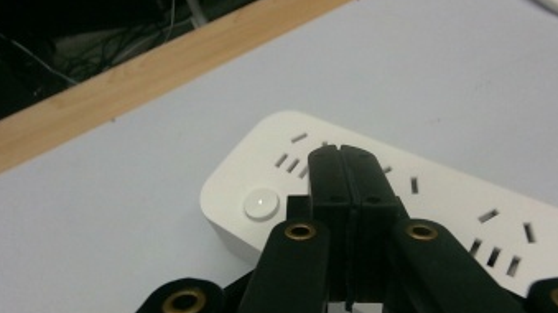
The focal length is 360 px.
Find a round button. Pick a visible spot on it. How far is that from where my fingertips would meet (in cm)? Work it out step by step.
Where the fingertips would meet: at (344, 199), depth ≈ 11.2 cm
Round button: at (262, 198), depth ≈ 15.3 cm
Ahead = object depth - fingertip depth = 15.3 - 11.2 = 4.1 cm
Right of the fingertips ≈ -3.1 cm
Down from the fingertips ≈ 0.0 cm
Distance = √(ahead² + right² + down²) = √(4.1² + (-3.1)² + 0.0²) = 5.1 cm
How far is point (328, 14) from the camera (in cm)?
28.4
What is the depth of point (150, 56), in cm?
33.2
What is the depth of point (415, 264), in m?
0.067
